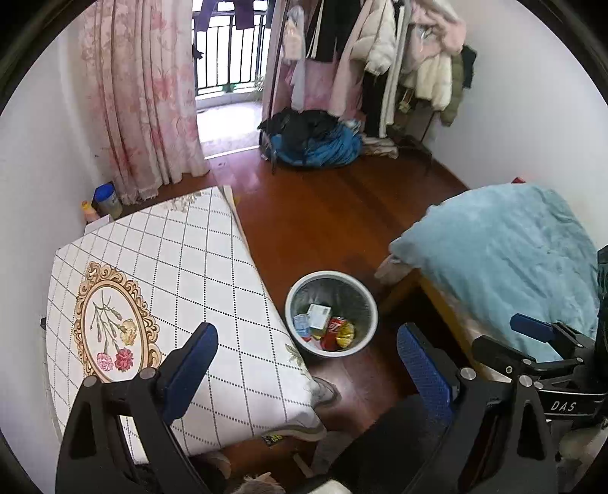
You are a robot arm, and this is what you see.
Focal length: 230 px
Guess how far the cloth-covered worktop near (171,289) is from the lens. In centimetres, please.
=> Roughly 38.9 cm
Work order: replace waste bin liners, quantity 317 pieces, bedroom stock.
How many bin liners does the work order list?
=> 317 pieces
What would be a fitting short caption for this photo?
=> Robot grippers in a bedroom with clothes on a rack
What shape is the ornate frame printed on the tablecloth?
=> The printed frame is oval.
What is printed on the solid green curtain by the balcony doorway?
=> The curtain is pink, with a floral print
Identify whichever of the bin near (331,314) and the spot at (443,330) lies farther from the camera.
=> The spot at (443,330)
